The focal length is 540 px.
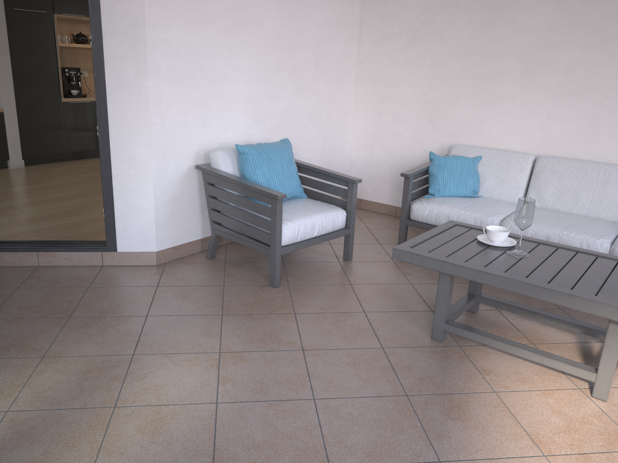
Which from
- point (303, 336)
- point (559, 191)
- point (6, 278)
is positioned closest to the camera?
point (303, 336)

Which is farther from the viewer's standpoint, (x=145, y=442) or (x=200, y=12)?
(x=200, y=12)

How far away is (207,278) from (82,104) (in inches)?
200

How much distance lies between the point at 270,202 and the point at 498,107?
2176mm

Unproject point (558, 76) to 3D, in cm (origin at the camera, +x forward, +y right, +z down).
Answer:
(392, 183, -113)

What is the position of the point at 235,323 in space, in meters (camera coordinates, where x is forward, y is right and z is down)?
(2.85, -0.39, 0.49)

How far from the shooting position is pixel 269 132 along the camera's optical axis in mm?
4180

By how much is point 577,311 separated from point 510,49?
81.8 inches

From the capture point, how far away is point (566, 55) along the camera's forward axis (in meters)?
3.86

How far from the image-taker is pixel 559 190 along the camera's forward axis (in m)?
3.81

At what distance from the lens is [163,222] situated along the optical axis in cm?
355

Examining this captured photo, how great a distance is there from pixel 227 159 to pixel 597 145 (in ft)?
8.67

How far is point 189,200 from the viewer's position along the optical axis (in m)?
3.69

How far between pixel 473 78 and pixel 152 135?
8.45 ft

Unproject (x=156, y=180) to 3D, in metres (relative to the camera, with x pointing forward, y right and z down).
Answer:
(3.43, -0.98, -0.33)

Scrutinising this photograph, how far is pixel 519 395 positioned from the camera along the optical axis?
2.33 m

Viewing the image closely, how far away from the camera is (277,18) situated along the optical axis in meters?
3.98

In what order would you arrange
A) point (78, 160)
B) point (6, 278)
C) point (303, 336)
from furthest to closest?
point (78, 160) > point (6, 278) > point (303, 336)

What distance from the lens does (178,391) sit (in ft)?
7.37

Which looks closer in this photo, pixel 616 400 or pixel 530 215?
pixel 616 400

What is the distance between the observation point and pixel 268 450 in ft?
6.32

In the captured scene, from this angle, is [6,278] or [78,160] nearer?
[6,278]

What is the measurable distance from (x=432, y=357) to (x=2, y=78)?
20.7 ft
